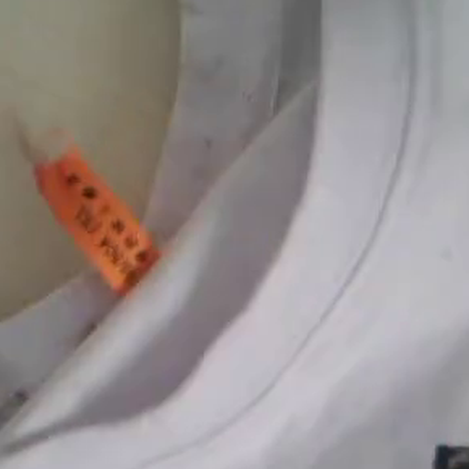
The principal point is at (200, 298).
The camera defines the axes x right, y down, z forward. What's the position of the collar relative to it in cm?
[3.9, -2.6, 18.7]
Identify the orange tag and give its position relative to the camera as x, y, z in cm, using the axes x right, y down, z forward.
[-2.4, -1.7, 18.0]
